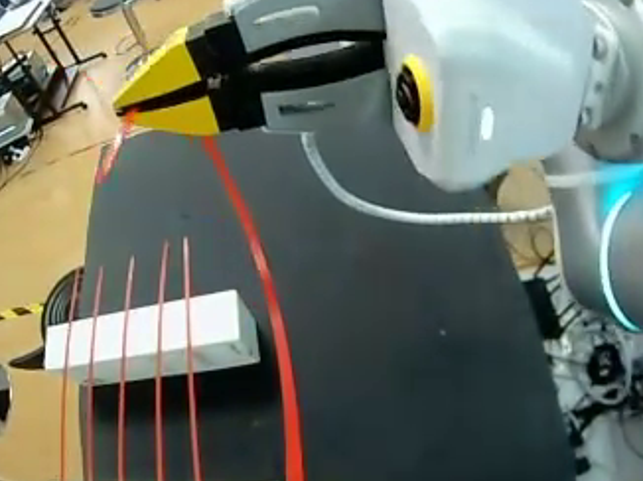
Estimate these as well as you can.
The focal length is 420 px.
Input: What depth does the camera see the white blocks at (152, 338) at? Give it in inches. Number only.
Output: 18.0
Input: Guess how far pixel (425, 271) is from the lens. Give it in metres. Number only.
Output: 0.596
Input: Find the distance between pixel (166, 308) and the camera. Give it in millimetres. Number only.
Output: 475
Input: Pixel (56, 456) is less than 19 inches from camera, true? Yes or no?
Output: No.
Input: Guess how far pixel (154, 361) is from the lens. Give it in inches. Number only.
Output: 18.5
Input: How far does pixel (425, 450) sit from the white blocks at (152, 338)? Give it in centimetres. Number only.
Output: 36.6
